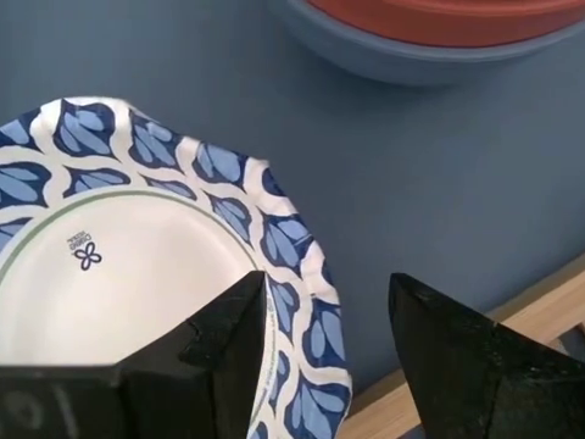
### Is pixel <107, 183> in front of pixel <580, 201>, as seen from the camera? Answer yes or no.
Yes

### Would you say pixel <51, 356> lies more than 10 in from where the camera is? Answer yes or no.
No

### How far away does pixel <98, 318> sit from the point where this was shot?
6.3 in

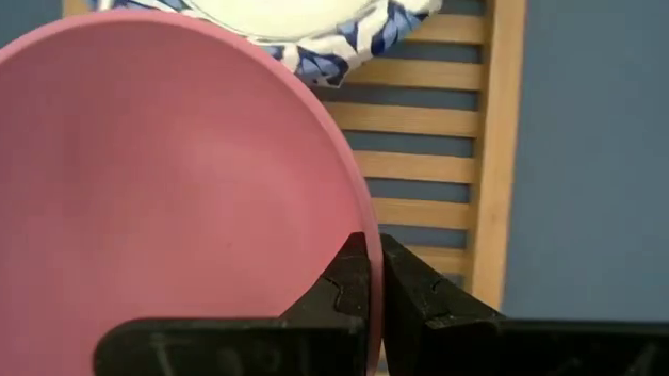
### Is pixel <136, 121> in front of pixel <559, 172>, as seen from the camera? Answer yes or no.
Yes

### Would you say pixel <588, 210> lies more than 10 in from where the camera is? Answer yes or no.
No

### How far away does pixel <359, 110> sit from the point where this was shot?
7.9 in

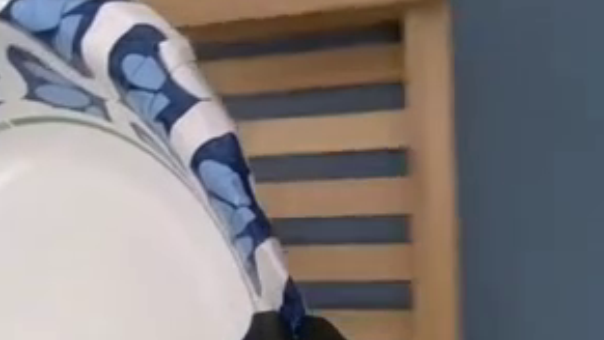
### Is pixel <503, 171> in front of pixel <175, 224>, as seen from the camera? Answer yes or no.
No

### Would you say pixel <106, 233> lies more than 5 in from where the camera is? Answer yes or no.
Yes

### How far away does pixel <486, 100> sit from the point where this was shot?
11.0 in

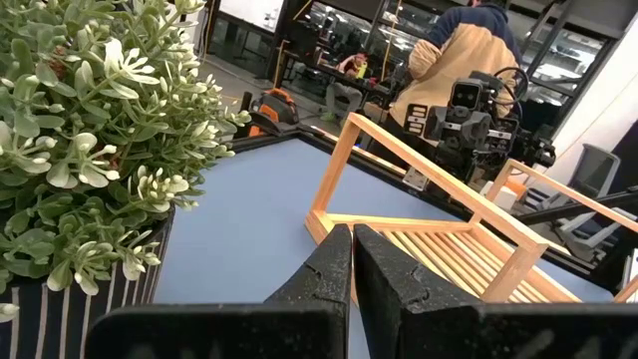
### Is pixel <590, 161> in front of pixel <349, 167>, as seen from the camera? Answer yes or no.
No

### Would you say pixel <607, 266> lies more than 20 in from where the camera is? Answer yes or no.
Yes

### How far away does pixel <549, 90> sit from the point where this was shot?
129.4 in

